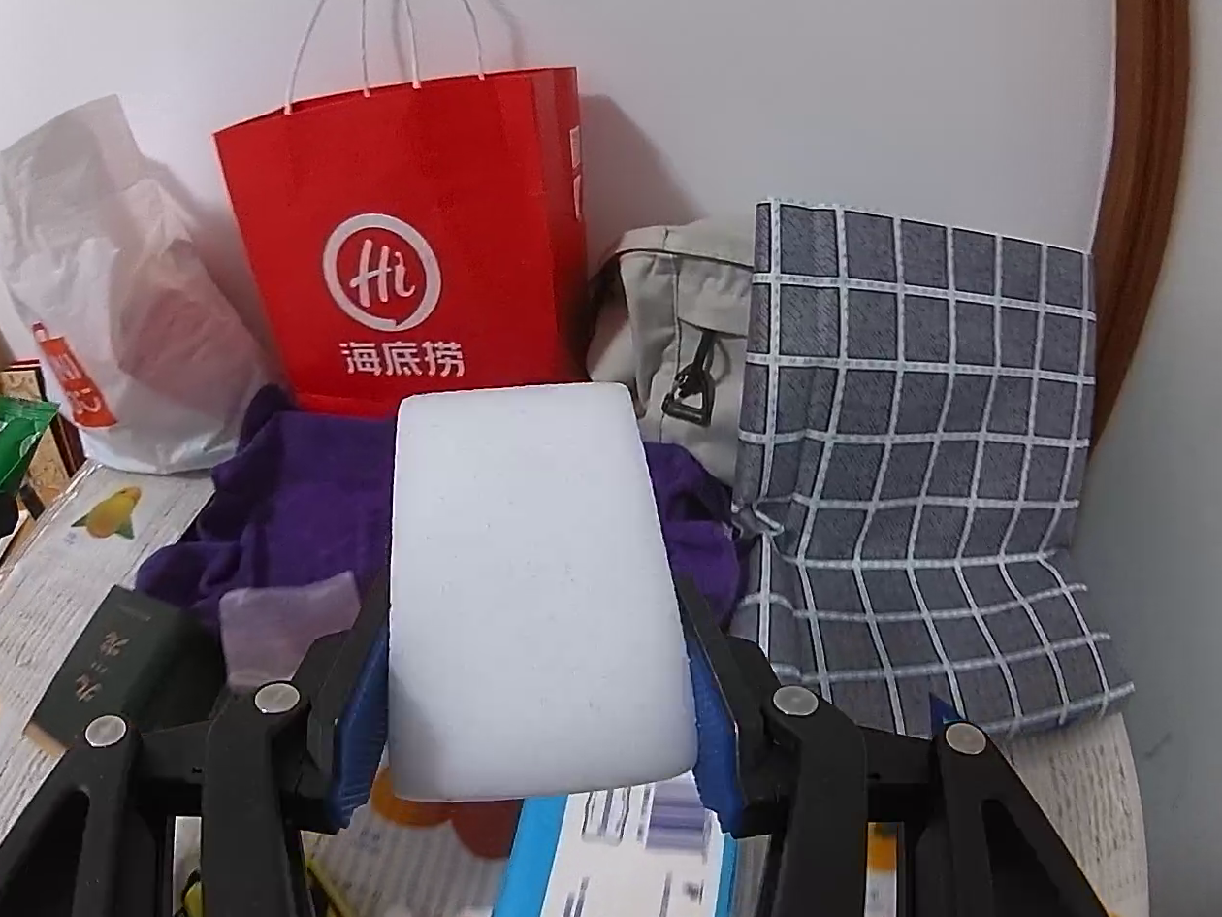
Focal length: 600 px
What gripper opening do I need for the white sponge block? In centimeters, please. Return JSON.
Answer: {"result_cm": 4.8}
